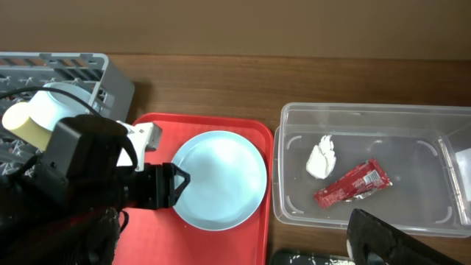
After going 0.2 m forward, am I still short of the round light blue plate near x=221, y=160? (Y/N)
Y.

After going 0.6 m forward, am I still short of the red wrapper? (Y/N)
N.

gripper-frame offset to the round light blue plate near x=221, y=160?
The hand-frame displacement from the fingertips to the round light blue plate near x=221, y=160 is 0.025 m to the left, 0.175 m down and 0.330 m forward.

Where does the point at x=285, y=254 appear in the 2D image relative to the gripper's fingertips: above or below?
The point at x=285, y=254 appears below the gripper's fingertips in the 2D image.

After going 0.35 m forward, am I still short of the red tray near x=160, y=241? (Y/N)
N.

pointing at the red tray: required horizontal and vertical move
Just 0.130 m to the left and 0.282 m down.

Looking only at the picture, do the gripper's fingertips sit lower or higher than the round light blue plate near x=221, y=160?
In the picture, the gripper's fingertips appear lower than the round light blue plate near x=221, y=160.

